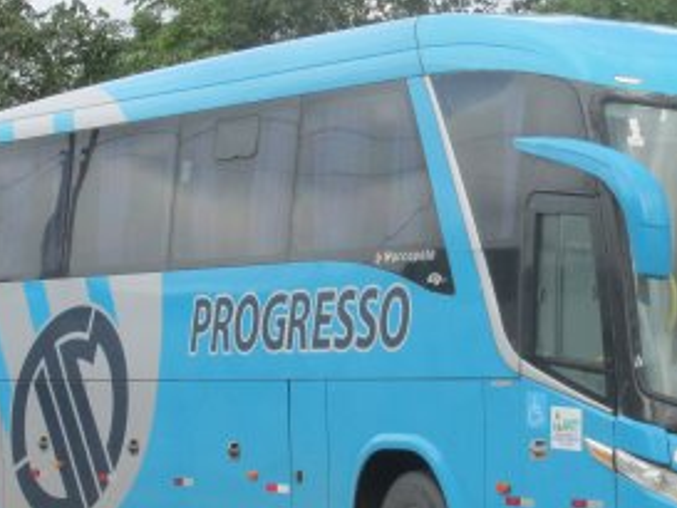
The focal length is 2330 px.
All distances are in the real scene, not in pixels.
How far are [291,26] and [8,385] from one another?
27.5 meters

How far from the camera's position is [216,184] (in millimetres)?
15133

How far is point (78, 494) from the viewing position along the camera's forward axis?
16666mm

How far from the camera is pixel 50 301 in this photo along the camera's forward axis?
55.6 ft

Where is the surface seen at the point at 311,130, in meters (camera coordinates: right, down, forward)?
(-0.17, -0.76, 14.23)

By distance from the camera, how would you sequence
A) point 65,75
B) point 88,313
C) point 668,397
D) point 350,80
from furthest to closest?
point 65,75 → point 88,313 → point 350,80 → point 668,397

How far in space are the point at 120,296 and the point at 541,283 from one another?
467 cm

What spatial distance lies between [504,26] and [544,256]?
145cm

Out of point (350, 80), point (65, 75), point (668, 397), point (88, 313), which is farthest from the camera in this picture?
point (65, 75)

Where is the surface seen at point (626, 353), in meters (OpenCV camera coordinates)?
(1.45, 0.50, 11.74)

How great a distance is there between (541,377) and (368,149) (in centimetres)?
212

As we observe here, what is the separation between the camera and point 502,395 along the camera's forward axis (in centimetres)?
1241

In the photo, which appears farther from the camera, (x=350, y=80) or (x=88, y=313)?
(x=88, y=313)

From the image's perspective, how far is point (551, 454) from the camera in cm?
1206

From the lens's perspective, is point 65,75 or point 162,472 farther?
point 65,75

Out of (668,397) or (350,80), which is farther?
(350,80)

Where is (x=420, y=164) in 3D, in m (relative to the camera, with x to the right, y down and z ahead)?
(0.46, -0.50, 13.12)

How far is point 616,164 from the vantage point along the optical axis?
1132 cm

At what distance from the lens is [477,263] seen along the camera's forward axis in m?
12.6

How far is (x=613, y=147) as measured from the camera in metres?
12.1

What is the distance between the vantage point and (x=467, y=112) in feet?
42.3

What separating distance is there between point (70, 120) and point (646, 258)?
7141 mm

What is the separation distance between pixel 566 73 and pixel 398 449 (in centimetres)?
243
